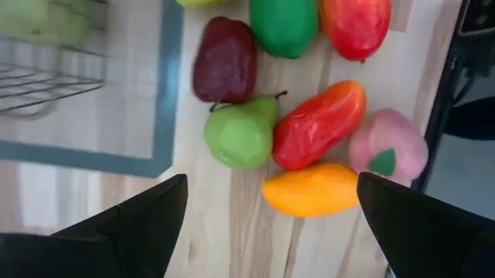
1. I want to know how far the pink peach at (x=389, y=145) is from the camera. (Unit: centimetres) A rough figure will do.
The camera is 24 centimetres from the pink peach at (x=389, y=145).
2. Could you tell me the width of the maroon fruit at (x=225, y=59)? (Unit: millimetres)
Roughly 58 millimetres.
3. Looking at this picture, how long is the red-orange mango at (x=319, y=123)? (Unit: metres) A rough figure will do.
I'd guess 0.11 metres.
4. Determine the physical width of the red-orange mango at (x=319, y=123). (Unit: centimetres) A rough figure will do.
5 centimetres, roughly.
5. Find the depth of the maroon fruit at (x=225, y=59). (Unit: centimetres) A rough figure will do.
Close to 23 centimetres.
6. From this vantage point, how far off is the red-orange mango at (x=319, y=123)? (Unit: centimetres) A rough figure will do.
Roughly 24 centimetres from the viewpoint.
